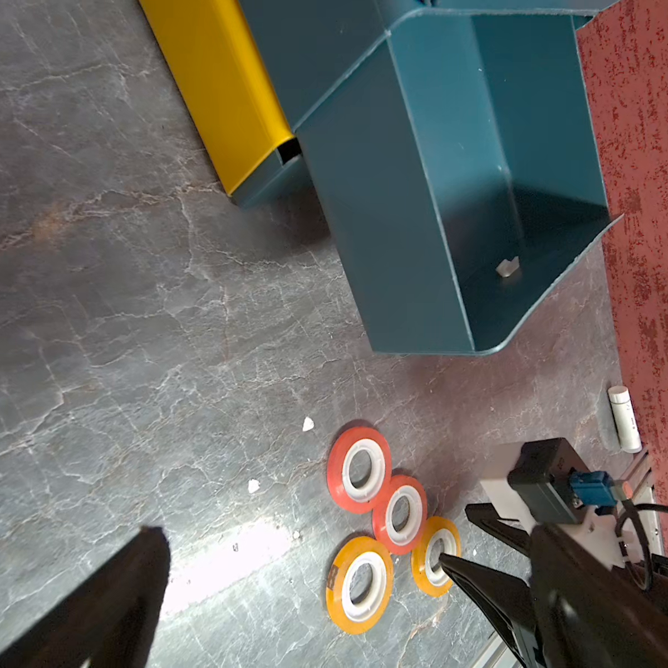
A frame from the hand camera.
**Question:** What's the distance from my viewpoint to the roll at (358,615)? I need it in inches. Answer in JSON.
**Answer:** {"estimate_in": 10.0}

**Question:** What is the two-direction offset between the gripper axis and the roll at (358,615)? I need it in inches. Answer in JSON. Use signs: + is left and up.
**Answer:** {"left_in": -0.3, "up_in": -7.4}

